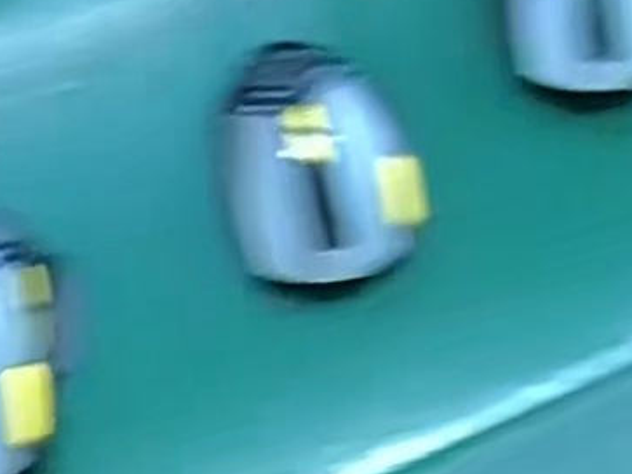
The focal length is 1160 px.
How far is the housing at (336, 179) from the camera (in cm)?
44.3
